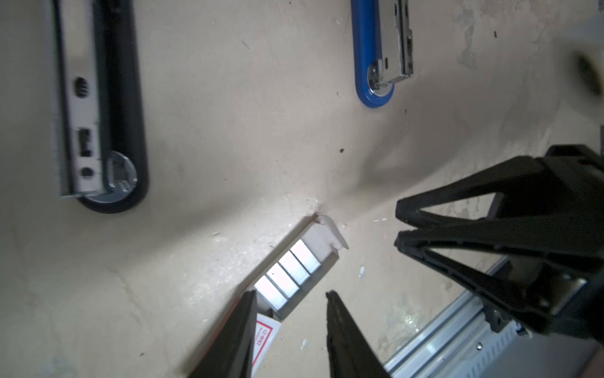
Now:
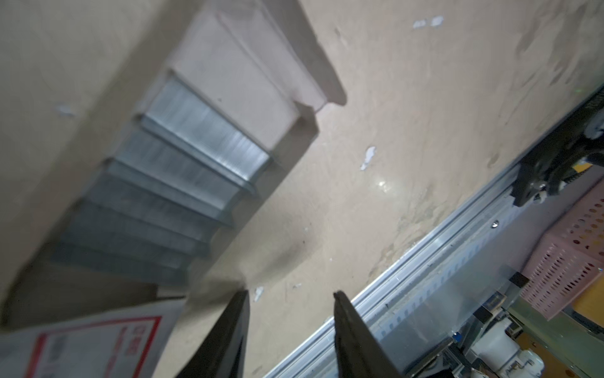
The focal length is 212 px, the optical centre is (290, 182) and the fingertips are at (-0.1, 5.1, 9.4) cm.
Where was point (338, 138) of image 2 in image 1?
[347, 260]
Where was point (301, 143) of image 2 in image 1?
[332, 261]
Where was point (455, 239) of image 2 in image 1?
[446, 353]
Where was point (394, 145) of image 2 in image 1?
[374, 267]
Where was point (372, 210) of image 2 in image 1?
[367, 303]
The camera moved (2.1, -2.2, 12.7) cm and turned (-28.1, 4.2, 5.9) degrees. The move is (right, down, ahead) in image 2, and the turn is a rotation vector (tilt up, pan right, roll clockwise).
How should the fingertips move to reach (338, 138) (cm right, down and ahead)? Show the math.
Match in image 1: (347, 260)
Lens distortion: small
With the camera's turn undone = (347, 260) rotated by (28.1, -4.2, -5.9) degrees = (330, 147)
Disparity in y = 147 - 138 = 9 px, too small to triangulate
Depth ~ 8.2 cm
Right of the camera = (x - centre x) * depth / focal length = (338 - 290) * 8.2 / 212 = 1.9 cm
Down from the camera = (y - centre y) * depth / focal length = (138 - 182) * 8.2 / 212 = -1.7 cm
Offset = (right, down, depth) - fingertips = (1.9, -1.7, 8.2) - (-0.1, 5.1, 9.4) = (2.0, -6.8, -1.2) cm
Is that point where the fingertips would close? no
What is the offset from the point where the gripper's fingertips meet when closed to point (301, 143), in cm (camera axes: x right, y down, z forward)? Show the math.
Match in image 1: (332, 261)
Lens distortion: small
With the camera's turn undone = (332, 261) rotated by (28.1, -4.2, -5.9) degrees = (316, 150)
Disparity in x = 316 - 301 = 15 px
Pixels from centre = 316 - 290 = 26 px
Depth = (focal length * move right - pixels from centre * move ahead) / disparity = (212 * 2.1 - 26 * 12.7) / 15 = (445.2 - 330.2) / 15 = 115 / 15 = 7.7 cm
Right of the camera = (x - centre x) * depth / focal length = (301 - 290) * 7.7 / 212 = 0.4 cm
Down from the camera = (y - centre y) * depth / focal length = (143 - 182) * 7.7 / 212 = -1.4 cm
Offset = (right, down, depth) - fingertips = (0.4, -1.4, 7.7) - (-0.1, 5.1, 9.4) = (0.5, -6.5, -1.7) cm
Is that point where the fingertips would close? no
